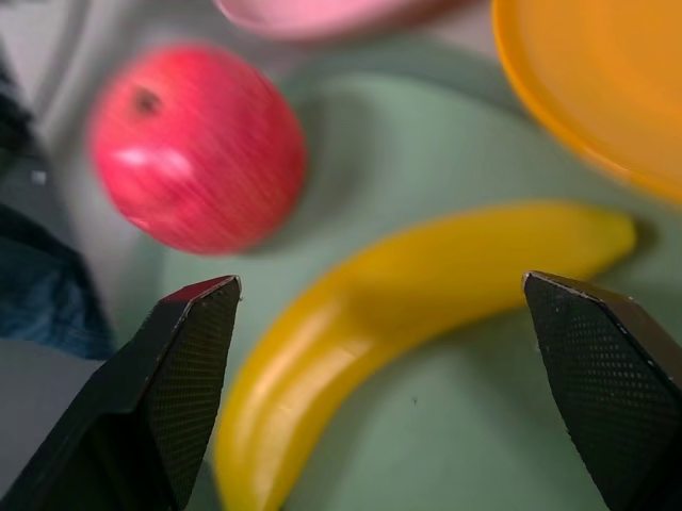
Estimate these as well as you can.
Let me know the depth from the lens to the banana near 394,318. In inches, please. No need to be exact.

5 in from the camera.

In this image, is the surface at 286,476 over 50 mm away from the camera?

Yes

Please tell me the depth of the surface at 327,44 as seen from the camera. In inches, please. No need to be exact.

Depth: 8 in.

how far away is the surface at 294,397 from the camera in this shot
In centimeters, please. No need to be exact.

13 cm from the camera.

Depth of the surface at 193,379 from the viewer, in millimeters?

Close to 73 mm.

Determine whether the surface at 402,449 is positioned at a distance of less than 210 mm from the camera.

Yes

